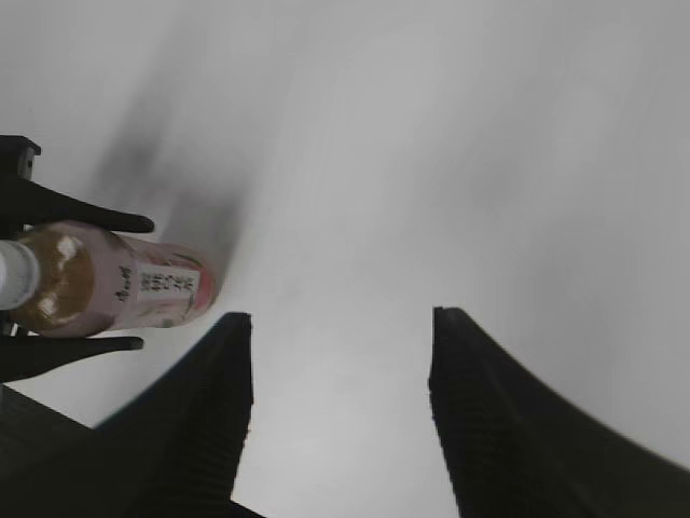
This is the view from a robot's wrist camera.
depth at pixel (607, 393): 39.7 centimeters
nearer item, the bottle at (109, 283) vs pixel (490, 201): The bottle at (109, 283)
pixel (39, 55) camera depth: 47.7 centimeters
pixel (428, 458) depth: 40.8 centimeters
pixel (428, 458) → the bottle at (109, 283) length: 26.9 centimeters
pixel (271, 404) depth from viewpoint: 42.5 centimeters
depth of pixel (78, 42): 47.3 centimeters
